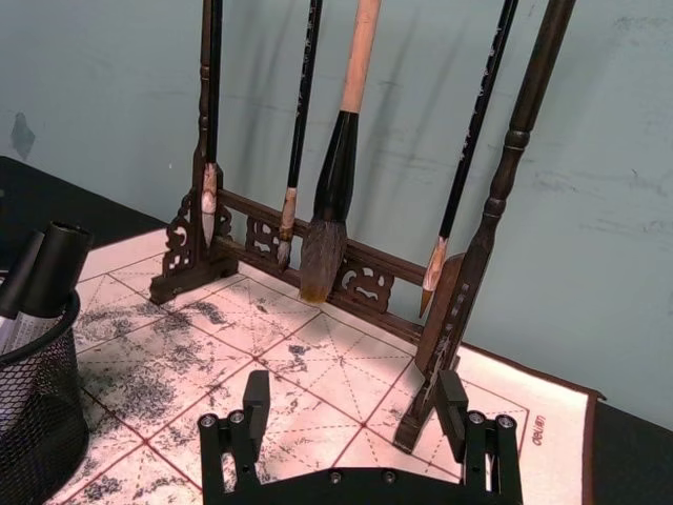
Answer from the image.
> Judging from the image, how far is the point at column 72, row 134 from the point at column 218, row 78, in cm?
I get 37.7 centimetres.
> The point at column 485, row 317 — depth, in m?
The camera is 0.392 metres from the point at column 485, row 317.
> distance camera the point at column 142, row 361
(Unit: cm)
I'd say 31.5 centimetres.
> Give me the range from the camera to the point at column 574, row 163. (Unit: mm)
Approximately 328 millimetres.
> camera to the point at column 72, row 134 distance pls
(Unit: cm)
Roughly 59.0 centimetres.
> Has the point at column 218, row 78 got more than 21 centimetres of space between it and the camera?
yes
